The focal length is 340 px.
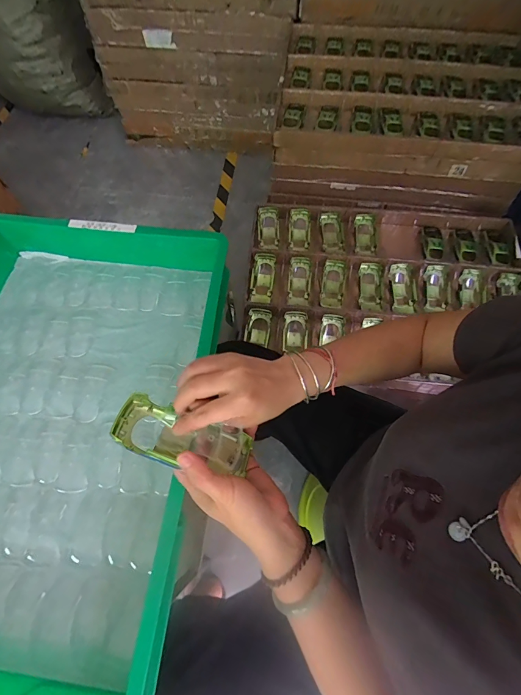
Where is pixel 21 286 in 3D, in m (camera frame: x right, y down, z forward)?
(-0.374, -0.095, 0.539)

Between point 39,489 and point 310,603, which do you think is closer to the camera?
point 310,603

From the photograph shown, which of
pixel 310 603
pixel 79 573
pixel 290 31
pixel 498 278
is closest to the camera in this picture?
pixel 310 603

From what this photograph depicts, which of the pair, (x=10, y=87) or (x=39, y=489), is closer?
(x=39, y=489)

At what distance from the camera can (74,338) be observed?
1.668 feet

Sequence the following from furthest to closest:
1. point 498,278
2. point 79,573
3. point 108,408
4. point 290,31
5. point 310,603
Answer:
1. point 290,31
2. point 498,278
3. point 108,408
4. point 79,573
5. point 310,603

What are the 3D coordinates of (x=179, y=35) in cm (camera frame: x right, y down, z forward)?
(-25.5, -97.7, 107.8)

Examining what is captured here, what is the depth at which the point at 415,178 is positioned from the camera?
854 mm

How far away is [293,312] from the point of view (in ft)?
2.483

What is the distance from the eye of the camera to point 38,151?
1432mm

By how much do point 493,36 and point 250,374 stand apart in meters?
1.099

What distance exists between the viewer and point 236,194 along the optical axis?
131.7 centimetres

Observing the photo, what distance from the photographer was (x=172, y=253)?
20.75 inches

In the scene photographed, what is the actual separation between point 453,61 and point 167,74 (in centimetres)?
87.6

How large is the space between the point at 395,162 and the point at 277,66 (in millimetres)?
583

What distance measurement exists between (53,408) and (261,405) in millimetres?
323

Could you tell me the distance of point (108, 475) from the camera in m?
0.436

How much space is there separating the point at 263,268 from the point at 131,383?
45.8cm

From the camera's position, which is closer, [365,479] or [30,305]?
[365,479]

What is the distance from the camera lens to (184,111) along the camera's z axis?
1.259m

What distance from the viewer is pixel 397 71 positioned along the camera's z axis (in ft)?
2.969

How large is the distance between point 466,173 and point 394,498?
84.6 centimetres

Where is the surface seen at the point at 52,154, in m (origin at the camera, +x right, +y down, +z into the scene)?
(-0.857, -0.794, 1.419)
